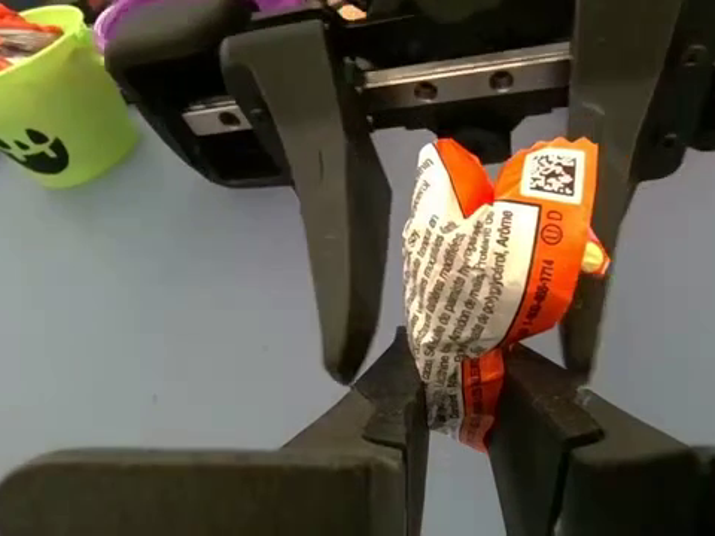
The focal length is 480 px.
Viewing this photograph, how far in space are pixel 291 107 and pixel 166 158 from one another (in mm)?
418

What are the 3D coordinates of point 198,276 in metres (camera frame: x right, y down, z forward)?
(-0.115, 0.006, 0.367)

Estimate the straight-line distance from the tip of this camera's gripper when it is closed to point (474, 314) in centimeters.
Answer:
3.7

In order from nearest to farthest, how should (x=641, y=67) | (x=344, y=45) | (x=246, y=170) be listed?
(x=641, y=67), (x=344, y=45), (x=246, y=170)

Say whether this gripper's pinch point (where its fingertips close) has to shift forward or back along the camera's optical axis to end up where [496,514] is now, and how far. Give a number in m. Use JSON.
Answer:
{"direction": "forward", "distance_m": 0.106}

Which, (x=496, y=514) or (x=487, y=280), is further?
(x=496, y=514)

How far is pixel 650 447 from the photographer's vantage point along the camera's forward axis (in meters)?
0.054

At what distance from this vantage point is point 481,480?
0.224 metres

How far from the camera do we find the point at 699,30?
0.088 metres

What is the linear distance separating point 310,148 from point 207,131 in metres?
0.058

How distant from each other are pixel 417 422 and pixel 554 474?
0.022 m

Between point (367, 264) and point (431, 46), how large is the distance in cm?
5.9

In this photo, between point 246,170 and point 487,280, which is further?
point 246,170

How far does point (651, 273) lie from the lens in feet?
0.881

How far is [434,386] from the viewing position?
0.270ft

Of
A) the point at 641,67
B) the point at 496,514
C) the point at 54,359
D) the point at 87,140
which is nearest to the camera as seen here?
the point at 641,67

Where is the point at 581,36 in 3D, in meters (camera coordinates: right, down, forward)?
(0.043, -0.044, 0.088)

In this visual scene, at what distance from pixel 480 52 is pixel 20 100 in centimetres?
43.5

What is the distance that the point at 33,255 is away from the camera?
1.433ft

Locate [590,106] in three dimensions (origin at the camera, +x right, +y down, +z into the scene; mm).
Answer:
(44, -31, 88)

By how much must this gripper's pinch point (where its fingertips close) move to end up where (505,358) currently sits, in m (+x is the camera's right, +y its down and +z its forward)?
(0.005, -0.004, -0.025)

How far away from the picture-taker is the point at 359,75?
12.8cm

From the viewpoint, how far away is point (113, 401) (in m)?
0.313

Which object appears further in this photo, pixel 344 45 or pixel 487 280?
pixel 344 45

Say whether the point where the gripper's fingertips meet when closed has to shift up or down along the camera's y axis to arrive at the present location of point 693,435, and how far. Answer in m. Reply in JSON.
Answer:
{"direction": "down", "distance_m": 0.059}

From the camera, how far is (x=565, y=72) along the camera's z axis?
11.3 centimetres

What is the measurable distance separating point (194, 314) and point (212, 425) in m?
0.087
